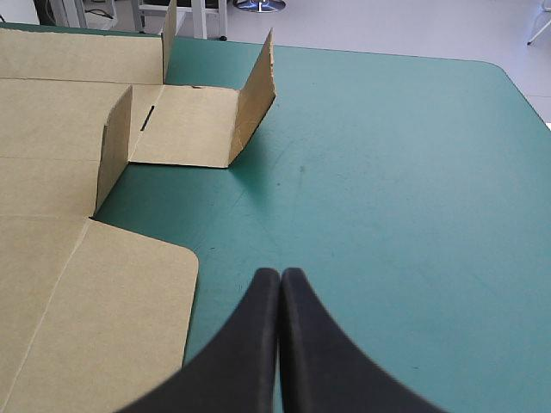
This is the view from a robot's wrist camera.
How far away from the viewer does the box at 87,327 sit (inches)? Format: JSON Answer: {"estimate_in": 11.5}
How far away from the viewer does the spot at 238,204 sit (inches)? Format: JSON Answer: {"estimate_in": 15.9}
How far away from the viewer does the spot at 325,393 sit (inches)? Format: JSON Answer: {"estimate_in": 2.5}
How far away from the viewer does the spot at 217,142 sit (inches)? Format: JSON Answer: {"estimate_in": 19.1}
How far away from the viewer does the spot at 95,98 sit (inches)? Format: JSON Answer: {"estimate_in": 21.6}
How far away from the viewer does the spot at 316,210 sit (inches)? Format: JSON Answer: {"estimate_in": 15.9}
